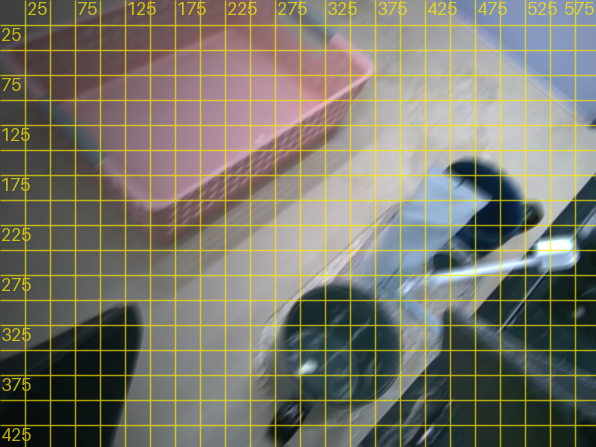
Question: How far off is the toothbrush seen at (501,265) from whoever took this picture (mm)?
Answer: 408mm

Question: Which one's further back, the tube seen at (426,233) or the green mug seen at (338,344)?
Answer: the green mug

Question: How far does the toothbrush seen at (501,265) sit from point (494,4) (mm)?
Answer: 560mm

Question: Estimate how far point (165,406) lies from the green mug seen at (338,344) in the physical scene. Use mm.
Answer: 150mm

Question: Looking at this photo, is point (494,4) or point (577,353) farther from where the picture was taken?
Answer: point (494,4)

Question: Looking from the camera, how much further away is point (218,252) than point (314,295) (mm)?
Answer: 98mm

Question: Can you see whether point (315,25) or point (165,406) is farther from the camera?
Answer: point (315,25)

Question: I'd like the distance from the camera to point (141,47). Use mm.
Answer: 547mm

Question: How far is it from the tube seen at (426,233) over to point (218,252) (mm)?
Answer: 209mm

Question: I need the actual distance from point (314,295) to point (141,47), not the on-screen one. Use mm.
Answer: 345mm

